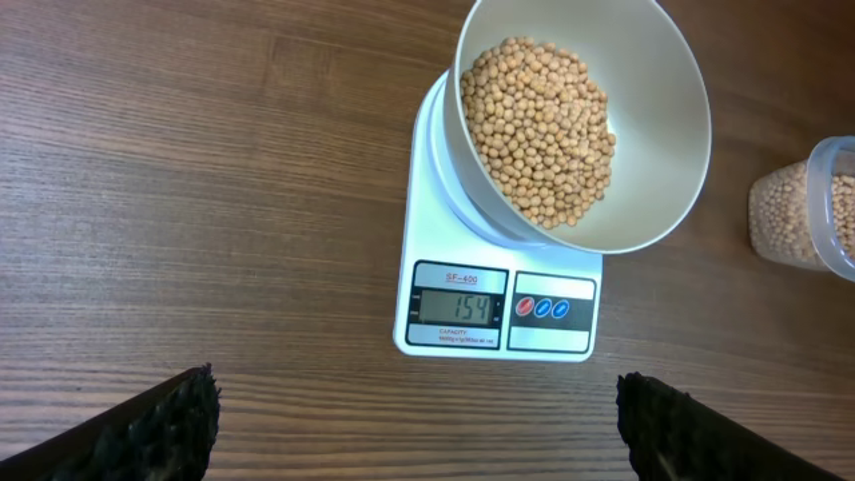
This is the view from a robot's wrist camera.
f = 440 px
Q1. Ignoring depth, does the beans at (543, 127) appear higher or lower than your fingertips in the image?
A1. higher

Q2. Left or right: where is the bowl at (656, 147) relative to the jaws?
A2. right

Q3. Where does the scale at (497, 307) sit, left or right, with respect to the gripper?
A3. right

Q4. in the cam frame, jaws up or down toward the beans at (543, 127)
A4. up

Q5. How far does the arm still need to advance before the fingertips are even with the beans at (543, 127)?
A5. 8.3 inches

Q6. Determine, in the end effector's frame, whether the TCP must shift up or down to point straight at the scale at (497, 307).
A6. down

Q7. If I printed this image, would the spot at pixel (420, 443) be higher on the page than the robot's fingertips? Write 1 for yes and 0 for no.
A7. 0

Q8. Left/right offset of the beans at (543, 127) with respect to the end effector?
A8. right by 2.9 inches

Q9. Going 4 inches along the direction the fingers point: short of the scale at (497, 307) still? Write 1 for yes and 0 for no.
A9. 1

